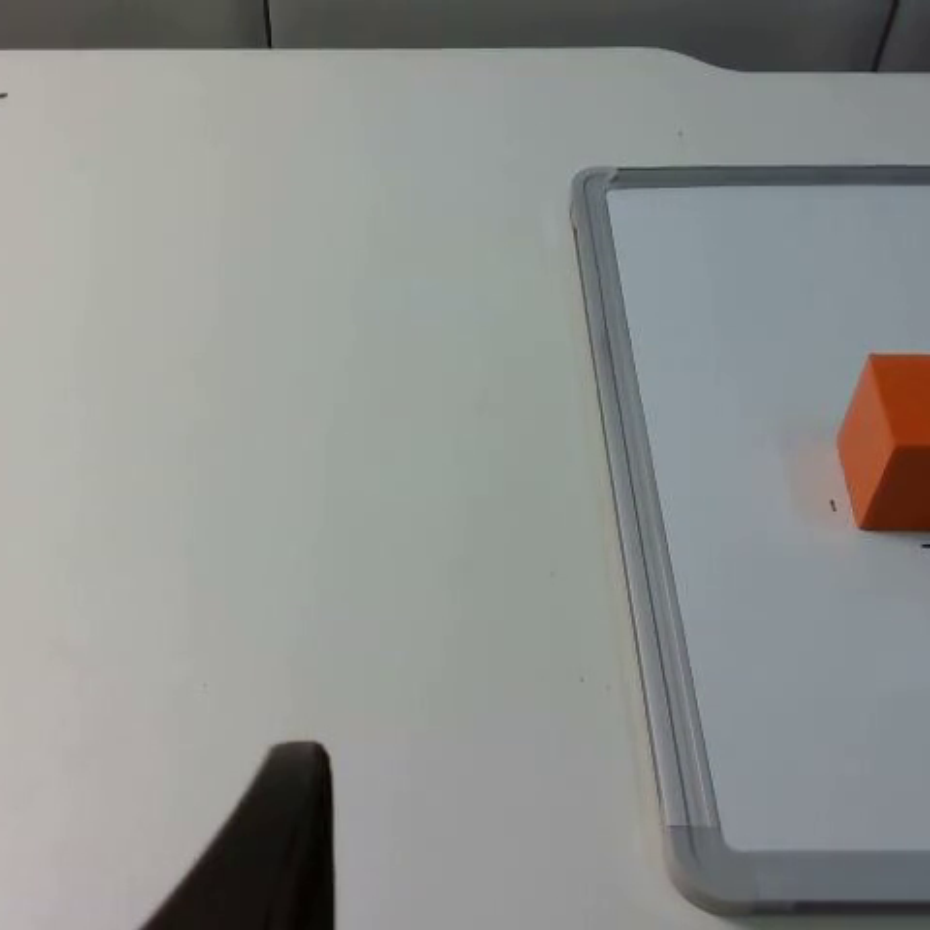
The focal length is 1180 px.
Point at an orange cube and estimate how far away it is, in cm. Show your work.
Location: (923, 442)
Edges: (918, 353), (918, 531)
Size in pixels = 531 - 353 = 178 px
Real size ~ 7.0 cm
Depth = focal length * real size / size in pixels = 1180 * 7.0 / 178 = 46.4 cm
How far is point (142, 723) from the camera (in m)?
0.431
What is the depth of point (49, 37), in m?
0.790
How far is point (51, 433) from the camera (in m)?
0.528
